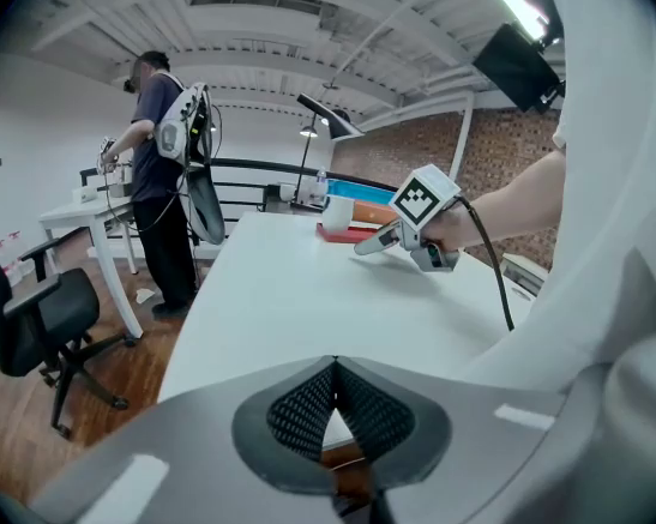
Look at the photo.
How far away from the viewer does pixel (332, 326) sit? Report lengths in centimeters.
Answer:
18.0 cm
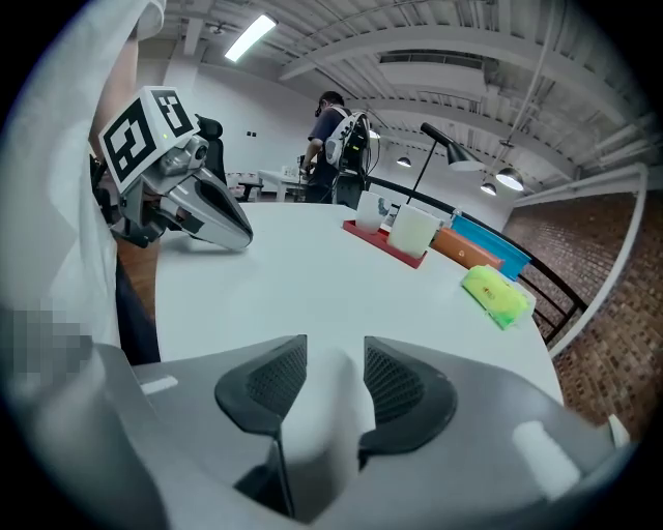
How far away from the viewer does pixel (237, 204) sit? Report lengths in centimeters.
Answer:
18.3 cm
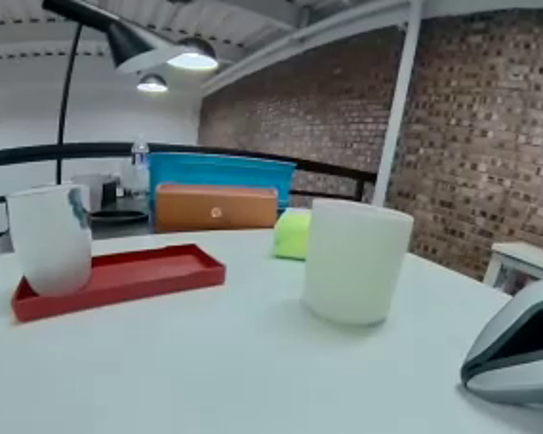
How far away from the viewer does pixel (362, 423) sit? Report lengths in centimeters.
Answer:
11.9 cm
